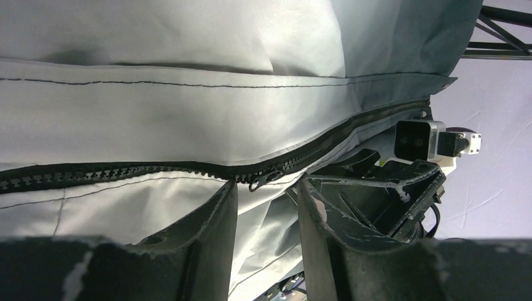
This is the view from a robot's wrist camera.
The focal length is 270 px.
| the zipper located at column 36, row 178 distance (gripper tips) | 0.10 m |
